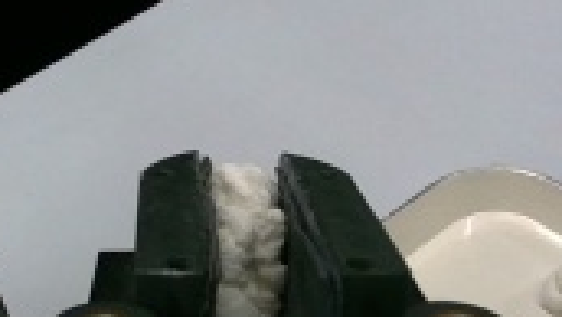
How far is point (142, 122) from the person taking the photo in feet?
1.387

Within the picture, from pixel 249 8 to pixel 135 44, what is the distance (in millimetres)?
87

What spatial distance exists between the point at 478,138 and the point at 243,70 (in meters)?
0.158

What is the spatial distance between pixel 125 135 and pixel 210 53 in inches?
3.38

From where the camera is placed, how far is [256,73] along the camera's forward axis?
42.9cm

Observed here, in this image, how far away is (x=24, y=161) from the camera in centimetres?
42.6

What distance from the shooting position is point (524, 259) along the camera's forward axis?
271 millimetres

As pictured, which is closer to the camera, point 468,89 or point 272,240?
point 272,240

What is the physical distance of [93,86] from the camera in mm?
478

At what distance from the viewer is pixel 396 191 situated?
1.050 feet

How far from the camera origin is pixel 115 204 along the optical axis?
0.368 meters

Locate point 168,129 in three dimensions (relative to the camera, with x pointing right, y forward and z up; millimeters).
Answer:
(-67, 411, 17)

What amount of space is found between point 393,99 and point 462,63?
40 millimetres

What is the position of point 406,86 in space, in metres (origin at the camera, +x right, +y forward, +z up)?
(0.063, 0.377, 0.037)

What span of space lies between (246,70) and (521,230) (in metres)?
0.205

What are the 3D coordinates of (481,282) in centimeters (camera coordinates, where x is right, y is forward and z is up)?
(7.1, 26.8, -4.5)

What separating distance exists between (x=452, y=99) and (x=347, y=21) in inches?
4.38

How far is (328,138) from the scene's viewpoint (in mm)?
362

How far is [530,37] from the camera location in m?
0.379

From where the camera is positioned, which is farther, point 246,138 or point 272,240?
point 246,138
